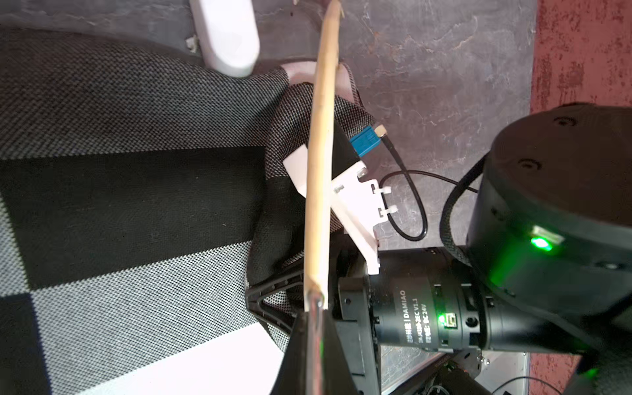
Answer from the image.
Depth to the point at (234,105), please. Around 170 millimeters.
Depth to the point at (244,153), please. Around 181 millimeters.
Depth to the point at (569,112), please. Around 92 millimeters.
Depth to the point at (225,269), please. Around 184 millimeters.
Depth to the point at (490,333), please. Around 111 millimeters.
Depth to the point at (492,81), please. Around 341 millimeters.
